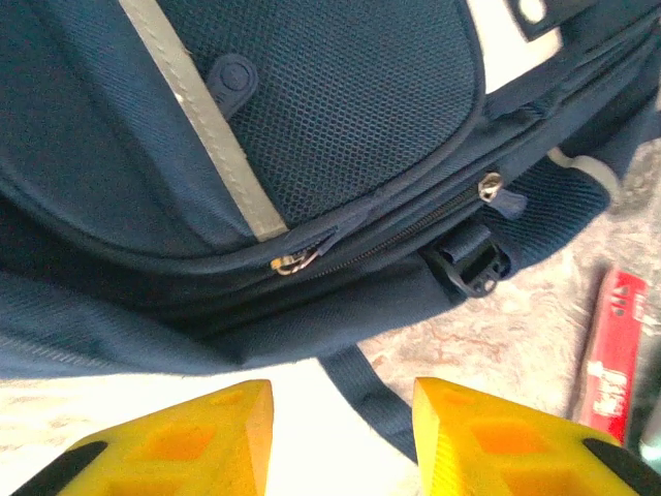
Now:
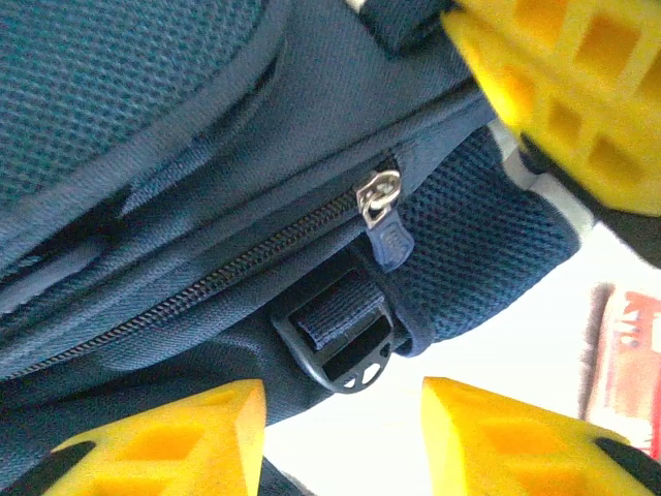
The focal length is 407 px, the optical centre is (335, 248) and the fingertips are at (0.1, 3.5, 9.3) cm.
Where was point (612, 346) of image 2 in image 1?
[606, 312]
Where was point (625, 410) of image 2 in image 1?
[609, 364]
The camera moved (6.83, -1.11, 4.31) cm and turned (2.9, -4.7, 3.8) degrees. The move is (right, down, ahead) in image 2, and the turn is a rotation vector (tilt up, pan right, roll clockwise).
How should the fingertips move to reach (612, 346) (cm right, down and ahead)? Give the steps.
In image 1: (606, 312)
Lens distortion: small
Corrected for the turn = (606, 312) rotated by (-2.9, 4.7, -3.8) degrees = (664, 317)
Parallax in x = 664 - 612 = 52 px
Pixels from centre = 664 - 335 = 329 px
Depth = (focal length * move right - pixels from centre * move ahead) / parallax = (407 * 6.83 - 329 * 4.31) / 52 = (2779.81 - 1417.99) / 52 = 1361.82 / 52 = 26.2 cm
Right of the camera: about 18.1 cm
Down from the camera: about 6.4 cm
From the fingertips = (right, down, depth) - fingertips = (18.1, 6.4, 26.2) - (0.1, 3.5, 9.3) = (18.0, 2.9, 16.9) cm
Between the fingers? no
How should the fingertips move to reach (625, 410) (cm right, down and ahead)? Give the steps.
In image 1: (609, 364)
Lens distortion: small
Corrected for the turn = (609, 364) rotated by (-2.9, 4.7, -3.8) degrees = (674, 374)
Parallax in x = 674 - 625 = 49 px
Pixels from centre = 674 - 335 = 339 px
Depth = (focal length * move right - pixels from centre * move ahead) / parallax = (407 * 6.83 - 339 * 4.31) / 49 = (2779.81 - 1461.09) / 49 = 1318.72 / 49 = 26.9 cm
Right of the camera: about 19.5 cm
Down from the camera: about 10.9 cm
From the fingertips = (right, down, depth) - fingertips = (19.5, 10.9, 26.9) - (0.1, 3.5, 9.3) = (19.4, 7.4, 17.6) cm
Between the fingers? no
